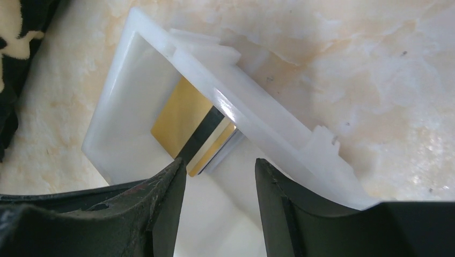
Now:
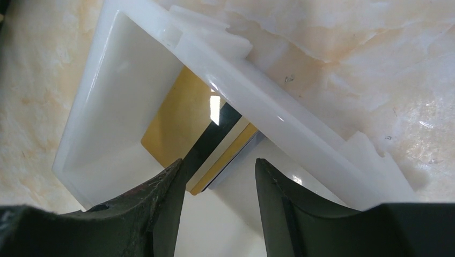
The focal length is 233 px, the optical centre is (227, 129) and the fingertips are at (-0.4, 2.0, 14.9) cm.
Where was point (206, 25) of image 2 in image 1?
[198, 41]
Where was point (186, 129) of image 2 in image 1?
[186, 122]
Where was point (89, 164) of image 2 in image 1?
[110, 147]
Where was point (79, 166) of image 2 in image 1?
[102, 147]
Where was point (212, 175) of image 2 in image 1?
[206, 160]
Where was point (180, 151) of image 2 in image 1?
[180, 137]
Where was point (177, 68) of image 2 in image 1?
[177, 74]
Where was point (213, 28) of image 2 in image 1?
[206, 42]
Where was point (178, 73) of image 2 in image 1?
[179, 78]
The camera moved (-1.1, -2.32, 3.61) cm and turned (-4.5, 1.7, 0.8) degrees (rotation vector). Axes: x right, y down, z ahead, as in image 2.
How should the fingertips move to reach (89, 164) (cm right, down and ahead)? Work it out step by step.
In image 1: (110, 147)
Lens distortion: small
Corrected for the turn = (110, 147) rotated by (4.5, -1.7, -0.8) degrees = (102, 130)
Shift in y = 130 − 164 = -34 px
Pixels from centre = 130 − 129 = 1 px
Depth = (focal length × move down − pixels from centre × move ahead) / shift = (233 × (-2.32) − 1 × 3.61) / (-34) = (-540.56 − 3.61) / (-34) = -544.17 / (-34) = 16.0 cm
Right of the camera = (x − centre x) × depth / focal length = (89 − 227) × 16.0 / 233 = -9.5 cm
Down from the camera = (y − centre y) × depth / focal length = (164 − 129) × 16.0 / 233 = 2.4 cm
From the fingertips = (right, down, depth) − fingertips = (-9.5, 2.4, 16.0) − (-0.4, 2.0, 14.9) = (-9.1, 0.4, 1.1) cm
If I closed now, would that point be between the fingertips? no
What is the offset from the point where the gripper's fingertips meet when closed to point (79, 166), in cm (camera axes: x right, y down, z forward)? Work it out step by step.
In image 1: (102, 147)
Lens distortion: small
Corrected for the turn = (102, 147) rotated by (4.5, -1.7, -0.8) degrees = (94, 131)
Shift in y = 131 − 166 = -35 px
Pixels from centre = 131 − 129 = 2 px
Depth = (focal length × move down − pixels from centre × move ahead) / shift = (233 × (-2.32) − 2 × 3.61) / (-35) = (-540.56 − 7.22) / (-35) = -547.78 / (-35) = 15.7 cm
Right of the camera = (x − centre x) × depth / focal length = (79 − 227) × 15.7 / 233 = -10.0 cm
Down from the camera = (y − centre y) × depth / focal length = (166 − 129) × 15.7 / 233 = 2.5 cm
From the fingertips = (right, down, depth) − fingertips = (-10.0, 2.5, 15.7) − (-0.4, 2.0, 14.9) = (-9.6, 0.5, 0.8) cm
If I closed now, would that point be between the fingertips? no
